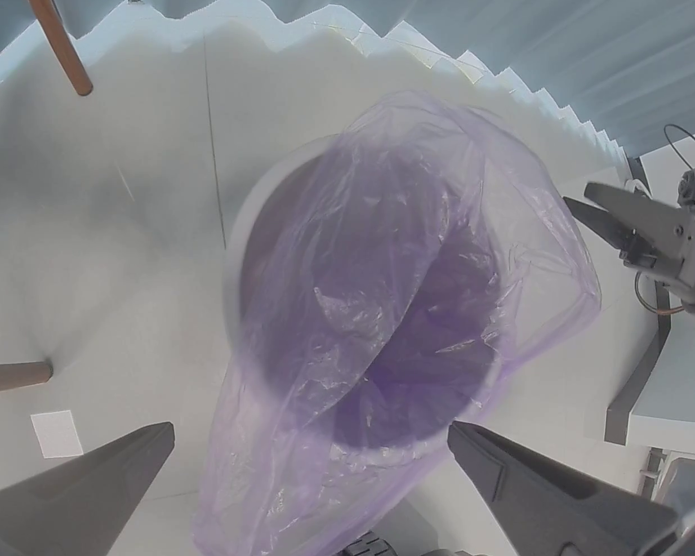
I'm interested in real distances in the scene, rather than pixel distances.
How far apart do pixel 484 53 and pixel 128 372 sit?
101.3 cm

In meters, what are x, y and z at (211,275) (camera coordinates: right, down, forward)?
(-0.178, -0.004, 0.356)

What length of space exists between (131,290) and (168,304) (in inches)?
2.03

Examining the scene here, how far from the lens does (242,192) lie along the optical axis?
0.389 meters

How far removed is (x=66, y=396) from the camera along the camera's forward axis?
24.9 cm

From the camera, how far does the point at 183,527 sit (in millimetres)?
287

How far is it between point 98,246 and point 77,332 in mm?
115

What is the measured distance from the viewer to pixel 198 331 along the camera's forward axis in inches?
13.39

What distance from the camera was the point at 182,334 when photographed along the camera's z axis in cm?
33.1

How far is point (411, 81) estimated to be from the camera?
0.585m

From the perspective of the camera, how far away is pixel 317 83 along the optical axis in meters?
0.475

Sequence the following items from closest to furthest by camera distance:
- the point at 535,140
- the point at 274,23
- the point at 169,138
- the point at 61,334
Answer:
1. the point at 61,334
2. the point at 169,138
3. the point at 274,23
4. the point at 535,140

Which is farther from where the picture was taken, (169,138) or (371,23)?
(371,23)

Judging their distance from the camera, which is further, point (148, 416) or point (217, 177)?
point (217, 177)

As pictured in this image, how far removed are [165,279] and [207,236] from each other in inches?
3.13

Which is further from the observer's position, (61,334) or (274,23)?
(274,23)

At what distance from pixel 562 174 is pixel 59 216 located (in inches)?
49.88

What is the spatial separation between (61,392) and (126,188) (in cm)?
28.6

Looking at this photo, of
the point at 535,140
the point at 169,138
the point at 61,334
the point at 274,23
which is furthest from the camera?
the point at 535,140

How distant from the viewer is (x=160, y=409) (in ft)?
0.998

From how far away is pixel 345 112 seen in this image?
493mm

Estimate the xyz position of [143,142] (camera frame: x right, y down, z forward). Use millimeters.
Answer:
(-283, -198, 330)

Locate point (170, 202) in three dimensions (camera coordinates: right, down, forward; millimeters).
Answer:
(-234, -104, 341)
